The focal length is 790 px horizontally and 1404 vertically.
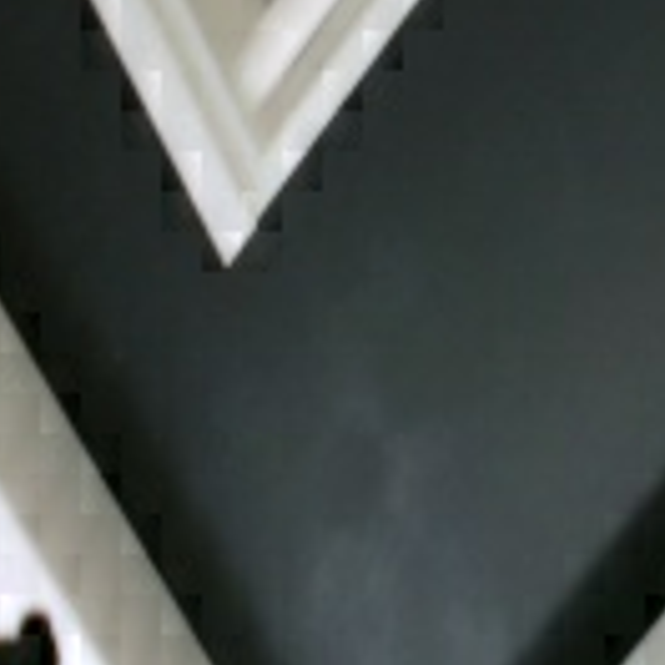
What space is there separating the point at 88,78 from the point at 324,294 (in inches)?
2.39

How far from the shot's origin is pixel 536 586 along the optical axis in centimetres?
20.6

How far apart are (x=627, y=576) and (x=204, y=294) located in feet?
0.380

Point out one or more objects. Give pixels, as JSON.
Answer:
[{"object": "box", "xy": [254, 22]}]

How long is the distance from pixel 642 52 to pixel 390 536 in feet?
0.300

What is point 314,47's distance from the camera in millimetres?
130

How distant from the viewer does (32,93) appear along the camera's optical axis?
0.620 feet

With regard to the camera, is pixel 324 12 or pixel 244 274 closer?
pixel 324 12

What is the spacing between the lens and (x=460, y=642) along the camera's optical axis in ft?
0.689

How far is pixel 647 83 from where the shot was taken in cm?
18.1

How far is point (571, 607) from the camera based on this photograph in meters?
0.206

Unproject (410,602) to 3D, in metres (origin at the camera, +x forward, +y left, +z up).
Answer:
(0.208, -0.020, -0.040)

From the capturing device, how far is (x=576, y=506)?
7.92 inches

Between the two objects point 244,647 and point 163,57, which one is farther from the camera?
point 244,647

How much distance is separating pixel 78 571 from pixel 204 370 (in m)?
0.038

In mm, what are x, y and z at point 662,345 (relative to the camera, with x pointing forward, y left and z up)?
(192, -82, -2)

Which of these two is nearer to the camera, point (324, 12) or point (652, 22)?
point (324, 12)

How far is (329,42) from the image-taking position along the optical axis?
128mm
